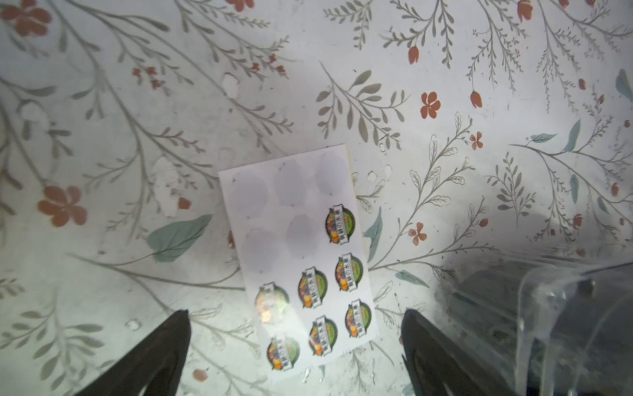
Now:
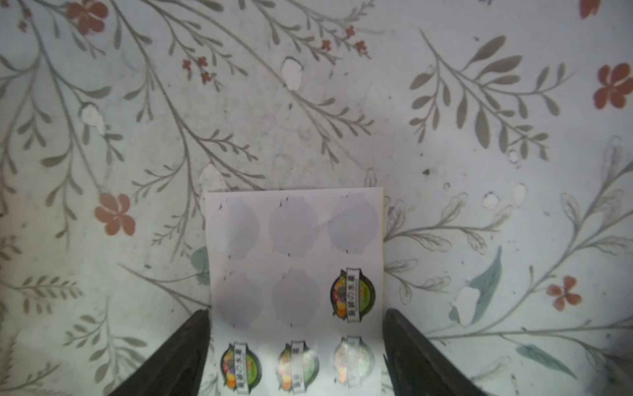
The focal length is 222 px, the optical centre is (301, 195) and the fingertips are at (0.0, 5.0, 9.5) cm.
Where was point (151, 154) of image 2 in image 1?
[102, 148]
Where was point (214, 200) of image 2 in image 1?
[168, 186]
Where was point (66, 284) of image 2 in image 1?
[3, 282]
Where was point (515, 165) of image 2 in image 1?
[384, 153]
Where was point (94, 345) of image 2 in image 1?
[39, 340]
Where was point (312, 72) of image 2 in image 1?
[246, 85]
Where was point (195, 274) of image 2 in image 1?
[151, 253]
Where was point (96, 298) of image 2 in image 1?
[41, 292]
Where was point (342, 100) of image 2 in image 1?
[270, 107]
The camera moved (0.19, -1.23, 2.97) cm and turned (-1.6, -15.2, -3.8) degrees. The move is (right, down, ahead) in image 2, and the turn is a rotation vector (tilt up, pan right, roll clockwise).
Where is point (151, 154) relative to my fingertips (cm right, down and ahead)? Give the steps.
Same point in image 1: (102, 148)
Lens distortion: small
Without the rotation = (102, 148) rotated by (1.6, 15.2, 3.8) degrees = (192, 141)
Disparity in x = 192 - 151 = 41 px
Pixels from centre = 192 - 301 = -109 px
Depth = (focal length * move right - pixels from centre * move ahead) / disparity = (222 * 0.19 - (-109) * 2.97) / 41 = (42.18 - (-323.73)) / 41 = 365.91 / 41 = 8.9 cm
Right of the camera = (x - centre x) * depth / focal length = (151 - 301) * 8.9 / 222 = -6.0 cm
Down from the camera = (y - centre y) * depth / focal length = (154 - 195) * 8.9 / 222 = -1.6 cm
Offset = (right, down, depth) - fingertips = (-6.0, -1.6, 8.9) - (0.0, 5.0, 9.5) = (-6.0, -6.6, -0.6) cm
Between the fingers? no
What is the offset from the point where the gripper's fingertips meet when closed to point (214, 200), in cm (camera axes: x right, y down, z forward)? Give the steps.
Same point in image 1: (168, 186)
Lens distortion: small
Without the rotation = (168, 186) rotated by (1.6, 15.2, 3.8) degrees = (239, 175)
Disparity in x = 239 - 214 = 25 px
Pixels from centre = 239 - 301 = -62 px
Depth = (focal length * move right - pixels from centre * move ahead) / disparity = (222 * 0.19 - (-62) * 2.97) / 25 = (42.18 - (-184.14)) / 25 = 226.32 / 25 = 9.1 cm
Right of the camera = (x - centre x) * depth / focal length = (214 - 301) * 9.1 / 222 = -3.6 cm
Down from the camera = (y - centre y) * depth / focal length = (200 - 195) * 9.1 / 222 = 0.2 cm
Offset = (right, down, depth) - fingertips = (-3.6, 0.2, 9.1) - (0.0, 5.0, 9.5) = (-3.6, -4.8, -0.4) cm
Between the fingers? no
